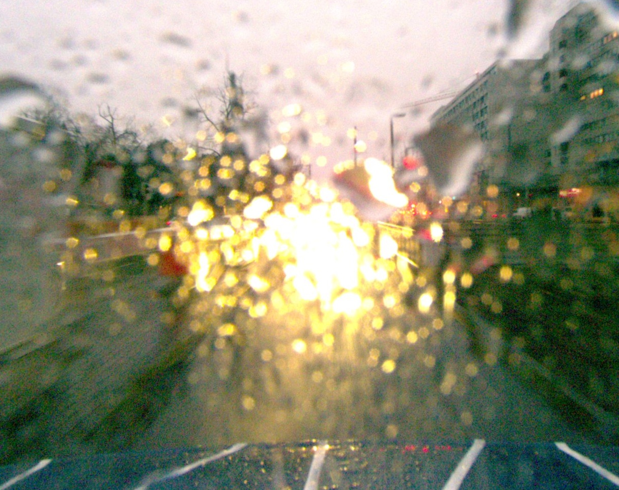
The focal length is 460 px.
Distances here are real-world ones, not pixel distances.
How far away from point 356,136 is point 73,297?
140 feet

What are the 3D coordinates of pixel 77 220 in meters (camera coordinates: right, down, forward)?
(-2.62, -0.29, 5.29)

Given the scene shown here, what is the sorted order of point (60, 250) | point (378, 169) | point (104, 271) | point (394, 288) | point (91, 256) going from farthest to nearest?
point (378, 169) > point (394, 288) > point (104, 271) > point (91, 256) > point (60, 250)

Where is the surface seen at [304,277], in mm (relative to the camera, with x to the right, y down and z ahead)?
(-121, 770, 11606)

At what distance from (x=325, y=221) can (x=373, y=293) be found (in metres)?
18.5

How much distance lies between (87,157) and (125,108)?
72cm

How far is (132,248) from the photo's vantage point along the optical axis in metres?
6.33

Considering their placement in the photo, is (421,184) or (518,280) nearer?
(518,280)

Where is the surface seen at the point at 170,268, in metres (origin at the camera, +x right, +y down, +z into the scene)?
(-2.36, 0.38, 8.02)

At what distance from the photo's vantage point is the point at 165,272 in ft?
26.7

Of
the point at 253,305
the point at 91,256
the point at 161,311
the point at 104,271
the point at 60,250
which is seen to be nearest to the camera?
the point at 60,250

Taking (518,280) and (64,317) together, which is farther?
(518,280)

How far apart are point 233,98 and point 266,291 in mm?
5614

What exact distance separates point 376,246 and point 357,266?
6.98 meters

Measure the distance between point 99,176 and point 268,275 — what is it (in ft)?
22.8

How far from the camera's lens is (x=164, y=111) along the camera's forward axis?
5743 millimetres

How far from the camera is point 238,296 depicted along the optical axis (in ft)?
28.2

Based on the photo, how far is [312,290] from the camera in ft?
30.4

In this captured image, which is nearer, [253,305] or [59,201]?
[59,201]

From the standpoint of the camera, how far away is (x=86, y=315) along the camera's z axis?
5.38 metres

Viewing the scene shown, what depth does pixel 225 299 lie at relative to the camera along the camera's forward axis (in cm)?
837

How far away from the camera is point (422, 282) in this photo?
33.6 feet

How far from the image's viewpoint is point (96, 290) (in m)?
5.43
